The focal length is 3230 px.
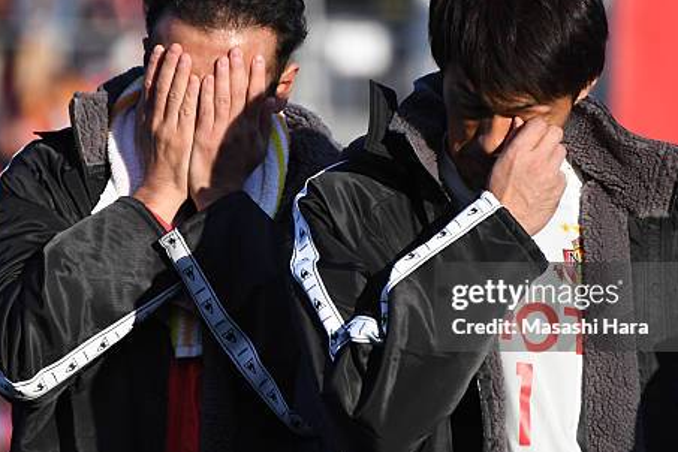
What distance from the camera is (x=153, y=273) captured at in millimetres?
5935

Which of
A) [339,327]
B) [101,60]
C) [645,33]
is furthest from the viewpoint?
[101,60]

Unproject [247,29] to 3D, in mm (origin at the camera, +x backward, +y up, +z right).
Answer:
(-6165, 376, -174)

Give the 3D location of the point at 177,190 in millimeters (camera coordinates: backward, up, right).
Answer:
(-6043, 66, -303)

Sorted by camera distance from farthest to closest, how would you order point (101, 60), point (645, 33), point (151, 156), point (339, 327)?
1. point (101, 60)
2. point (645, 33)
3. point (151, 156)
4. point (339, 327)

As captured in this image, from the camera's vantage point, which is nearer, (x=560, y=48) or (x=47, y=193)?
(x=560, y=48)

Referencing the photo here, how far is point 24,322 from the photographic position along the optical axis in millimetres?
5738

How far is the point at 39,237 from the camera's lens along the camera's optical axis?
601 centimetres

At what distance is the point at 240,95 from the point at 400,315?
1180 millimetres

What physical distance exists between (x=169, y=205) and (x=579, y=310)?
3.35 ft

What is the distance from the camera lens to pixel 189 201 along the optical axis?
6187 mm

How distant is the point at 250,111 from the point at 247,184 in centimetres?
18

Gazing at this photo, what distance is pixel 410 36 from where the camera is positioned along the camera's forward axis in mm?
29295

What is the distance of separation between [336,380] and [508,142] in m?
0.51

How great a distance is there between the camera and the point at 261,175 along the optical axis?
6260mm

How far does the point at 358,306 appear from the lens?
17.0 feet

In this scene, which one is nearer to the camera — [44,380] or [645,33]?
[44,380]

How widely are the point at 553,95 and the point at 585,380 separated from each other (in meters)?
0.47

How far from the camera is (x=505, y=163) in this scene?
511 cm

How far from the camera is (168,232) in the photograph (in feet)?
19.4

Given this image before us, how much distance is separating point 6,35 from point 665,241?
25374 millimetres

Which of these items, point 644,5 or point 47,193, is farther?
point 644,5

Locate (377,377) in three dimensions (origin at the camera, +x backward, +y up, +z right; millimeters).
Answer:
(-4891, -230, 59)
